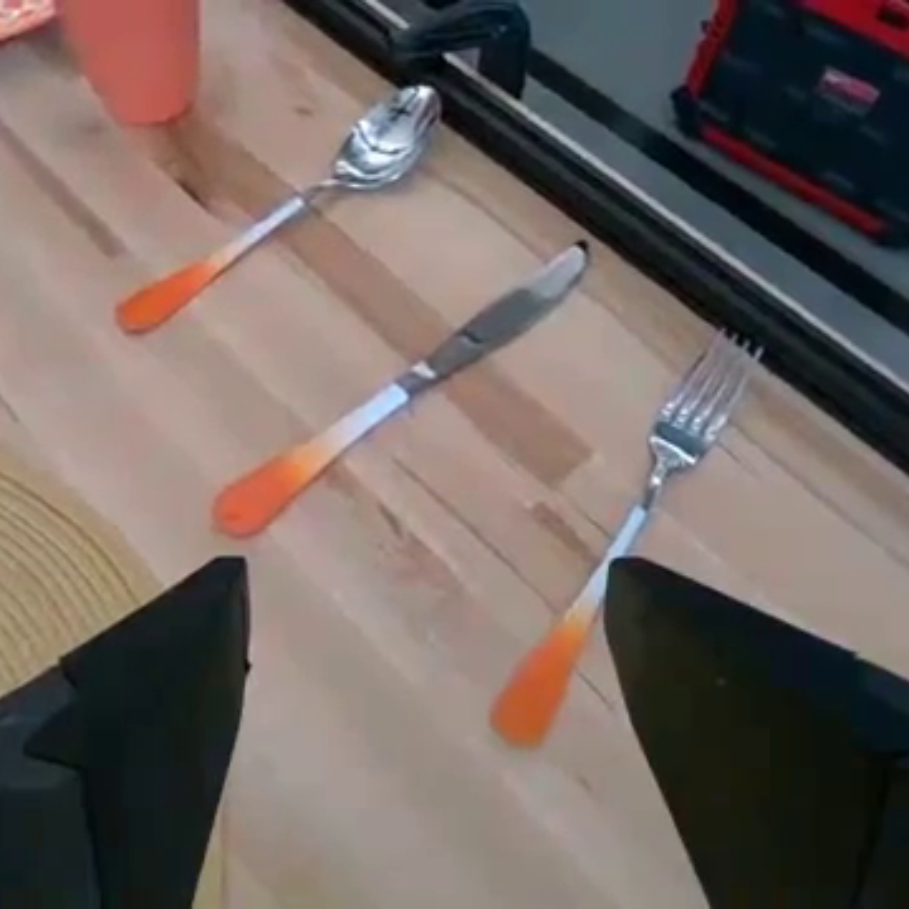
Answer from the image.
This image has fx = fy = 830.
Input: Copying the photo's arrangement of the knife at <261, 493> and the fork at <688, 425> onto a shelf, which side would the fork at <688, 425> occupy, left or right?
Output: right
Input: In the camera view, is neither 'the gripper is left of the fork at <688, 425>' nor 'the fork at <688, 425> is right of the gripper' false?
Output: yes
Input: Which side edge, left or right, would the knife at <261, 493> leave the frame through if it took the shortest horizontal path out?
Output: left
